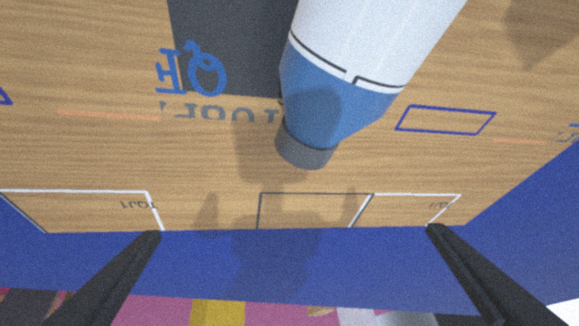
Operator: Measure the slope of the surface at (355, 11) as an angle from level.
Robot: Approx. 36°
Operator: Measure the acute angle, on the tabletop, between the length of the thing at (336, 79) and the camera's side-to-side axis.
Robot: Approx. 71°
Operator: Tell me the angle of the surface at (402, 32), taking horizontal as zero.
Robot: Approx. 0°
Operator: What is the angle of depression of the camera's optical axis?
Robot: Approx. 44°
